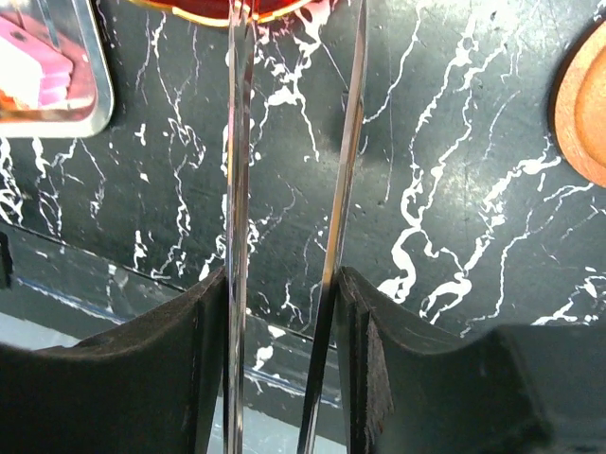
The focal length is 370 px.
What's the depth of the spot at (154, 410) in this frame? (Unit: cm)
6.4 centimeters
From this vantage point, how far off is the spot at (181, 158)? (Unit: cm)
28.0 centimeters
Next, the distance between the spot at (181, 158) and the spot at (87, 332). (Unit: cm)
24.3 centimeters
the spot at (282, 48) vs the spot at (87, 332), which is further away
the spot at (87, 332)
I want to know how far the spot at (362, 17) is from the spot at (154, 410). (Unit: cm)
22.3 centimeters
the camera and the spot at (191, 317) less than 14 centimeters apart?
yes
